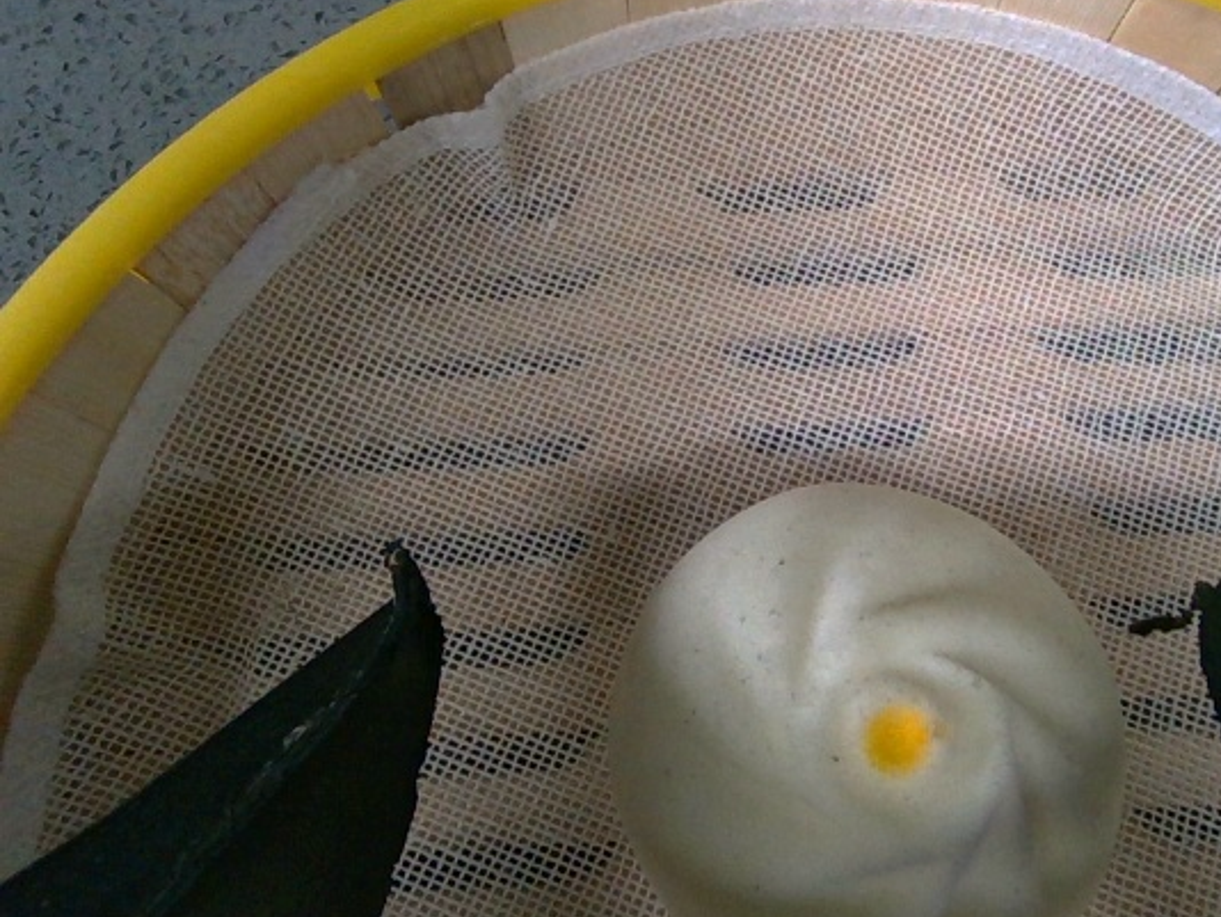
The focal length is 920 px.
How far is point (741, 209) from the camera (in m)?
0.138
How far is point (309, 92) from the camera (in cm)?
10.7
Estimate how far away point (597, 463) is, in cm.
12.7
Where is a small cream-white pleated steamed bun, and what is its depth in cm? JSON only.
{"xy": [865, 721], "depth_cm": 8.4}
